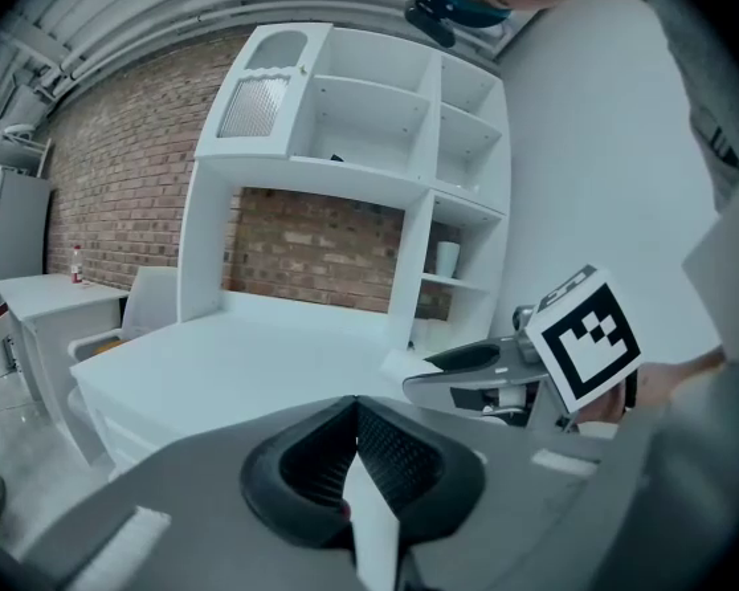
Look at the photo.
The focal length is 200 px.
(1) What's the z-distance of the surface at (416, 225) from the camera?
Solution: 61.1 cm
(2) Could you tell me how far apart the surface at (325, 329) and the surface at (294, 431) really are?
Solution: 68.0 cm
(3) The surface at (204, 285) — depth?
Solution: 58.0 cm
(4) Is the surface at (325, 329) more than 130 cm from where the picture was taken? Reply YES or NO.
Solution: NO
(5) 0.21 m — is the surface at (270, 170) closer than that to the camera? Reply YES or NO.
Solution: NO
